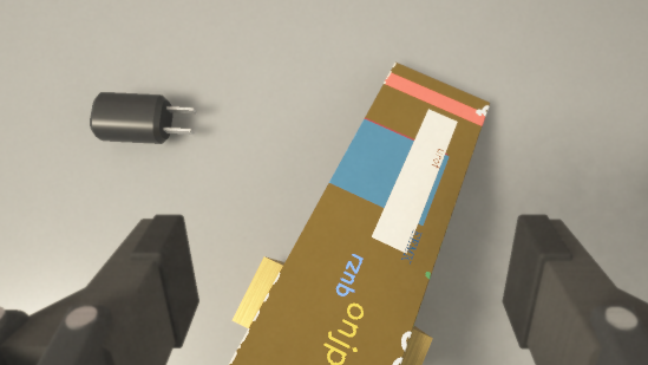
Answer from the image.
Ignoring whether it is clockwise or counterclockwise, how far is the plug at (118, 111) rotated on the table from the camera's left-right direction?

about 4°

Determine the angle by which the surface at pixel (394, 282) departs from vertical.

about 67°

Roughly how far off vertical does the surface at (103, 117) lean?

about 85°

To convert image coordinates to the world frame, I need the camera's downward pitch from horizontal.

about 79°

